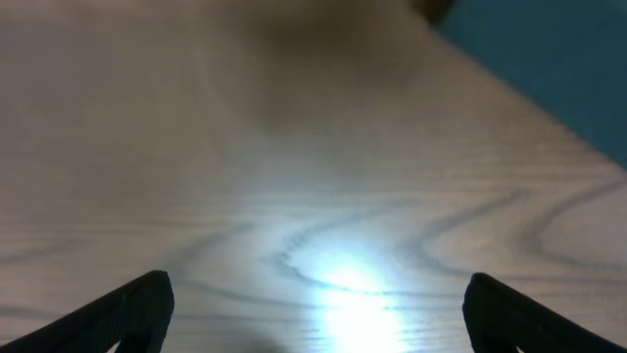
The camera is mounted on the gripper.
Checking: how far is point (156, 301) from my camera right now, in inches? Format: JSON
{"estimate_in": 3.5}
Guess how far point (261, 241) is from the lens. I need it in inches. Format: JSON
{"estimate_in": 10.3}
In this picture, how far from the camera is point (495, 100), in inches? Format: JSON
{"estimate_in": 9.7}
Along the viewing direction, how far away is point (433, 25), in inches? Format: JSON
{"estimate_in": 9.4}
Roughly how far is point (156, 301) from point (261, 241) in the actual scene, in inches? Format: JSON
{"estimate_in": 6.8}
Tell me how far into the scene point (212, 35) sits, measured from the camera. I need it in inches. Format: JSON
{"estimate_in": 9.6}
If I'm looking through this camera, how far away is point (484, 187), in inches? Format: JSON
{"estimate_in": 10.0}
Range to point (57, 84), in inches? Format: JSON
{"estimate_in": 9.8}
